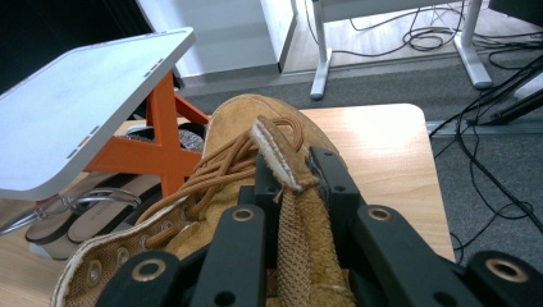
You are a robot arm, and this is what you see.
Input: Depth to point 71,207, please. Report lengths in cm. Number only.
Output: 32.8
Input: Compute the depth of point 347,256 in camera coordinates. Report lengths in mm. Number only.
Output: 79
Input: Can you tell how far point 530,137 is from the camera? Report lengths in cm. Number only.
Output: 104.1
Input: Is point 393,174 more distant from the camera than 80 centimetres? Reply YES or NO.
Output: NO.
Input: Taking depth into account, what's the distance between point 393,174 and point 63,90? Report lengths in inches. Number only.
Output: 15.7
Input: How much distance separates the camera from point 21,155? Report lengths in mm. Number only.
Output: 233
